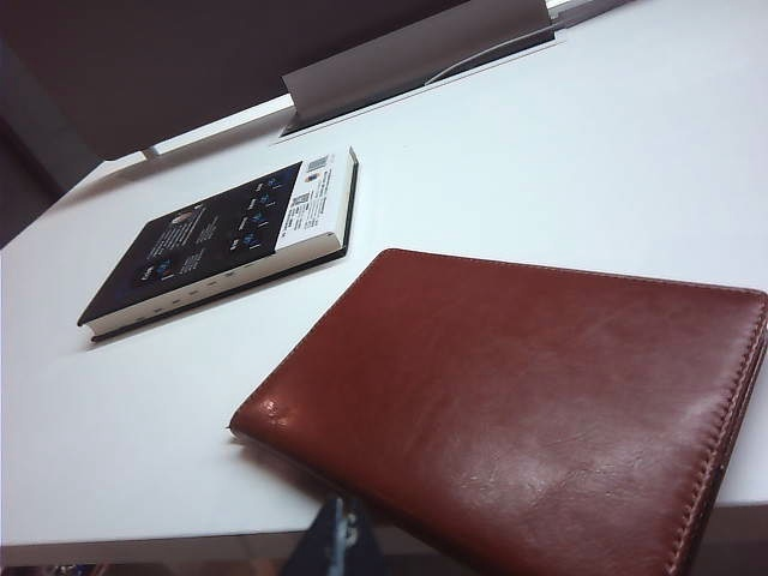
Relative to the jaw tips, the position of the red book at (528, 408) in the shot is higher.
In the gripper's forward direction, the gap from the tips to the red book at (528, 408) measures 10.0 cm.
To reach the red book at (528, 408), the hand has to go right.
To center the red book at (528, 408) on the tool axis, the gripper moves 6.2 cm to the right and 7.4 cm down.
